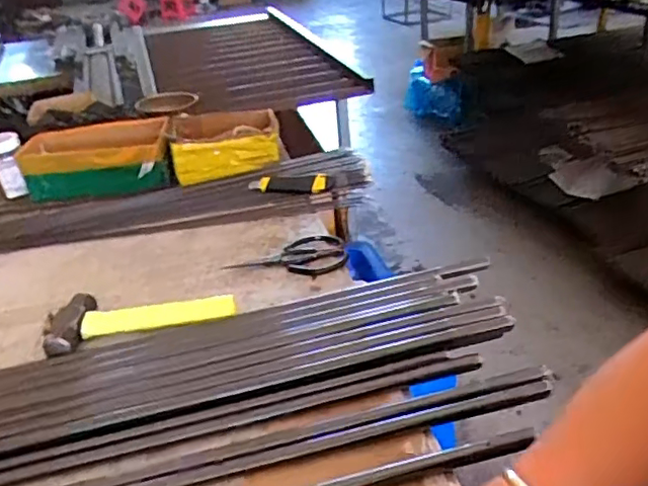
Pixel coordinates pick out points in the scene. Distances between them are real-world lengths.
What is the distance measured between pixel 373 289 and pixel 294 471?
296 millimetres

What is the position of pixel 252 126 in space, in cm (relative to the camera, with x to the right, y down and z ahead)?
(-15.0, -24.7, 125.0)

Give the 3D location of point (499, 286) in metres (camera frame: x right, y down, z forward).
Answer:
(0.590, 0.144, 1.948)

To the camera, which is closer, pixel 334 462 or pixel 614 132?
pixel 334 462

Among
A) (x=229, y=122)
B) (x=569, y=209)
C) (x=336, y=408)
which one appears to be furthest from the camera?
(x=569, y=209)

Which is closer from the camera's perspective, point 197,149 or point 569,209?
point 197,149

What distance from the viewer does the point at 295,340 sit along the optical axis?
70.7 centimetres

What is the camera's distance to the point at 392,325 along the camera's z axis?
2.322 ft

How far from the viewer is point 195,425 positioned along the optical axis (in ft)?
2.055

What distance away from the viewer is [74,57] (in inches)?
84.63

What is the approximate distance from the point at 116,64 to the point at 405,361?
1.799 meters

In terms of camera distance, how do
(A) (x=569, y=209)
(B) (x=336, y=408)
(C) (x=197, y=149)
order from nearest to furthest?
1. (B) (x=336, y=408)
2. (C) (x=197, y=149)
3. (A) (x=569, y=209)

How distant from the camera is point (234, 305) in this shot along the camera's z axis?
801 mm

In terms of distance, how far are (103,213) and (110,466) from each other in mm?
581

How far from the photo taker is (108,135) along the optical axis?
119.3 cm

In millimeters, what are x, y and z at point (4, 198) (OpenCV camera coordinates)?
(-607, -84, 1149)

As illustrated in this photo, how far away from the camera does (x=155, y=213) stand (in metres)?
1.064

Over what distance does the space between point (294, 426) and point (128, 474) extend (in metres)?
0.168

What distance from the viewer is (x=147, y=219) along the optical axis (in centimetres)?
104.7

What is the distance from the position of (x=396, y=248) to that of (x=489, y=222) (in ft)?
1.418

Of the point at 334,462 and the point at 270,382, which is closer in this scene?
the point at 334,462

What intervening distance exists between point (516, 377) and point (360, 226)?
1924 mm

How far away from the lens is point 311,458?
0.586 m
